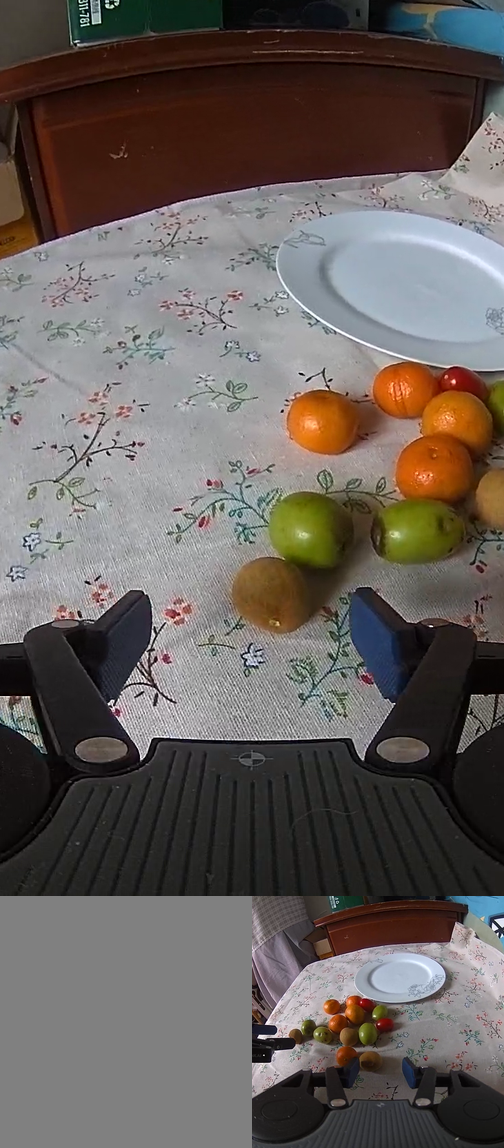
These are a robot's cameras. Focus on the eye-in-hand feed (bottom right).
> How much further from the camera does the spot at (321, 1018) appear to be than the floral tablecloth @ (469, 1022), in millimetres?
70 mm
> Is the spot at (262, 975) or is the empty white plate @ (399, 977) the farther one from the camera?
The spot at (262, 975)
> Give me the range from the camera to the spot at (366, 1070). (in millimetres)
175 mm
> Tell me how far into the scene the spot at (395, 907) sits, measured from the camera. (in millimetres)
320 mm
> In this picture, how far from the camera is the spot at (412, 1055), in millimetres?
189 mm
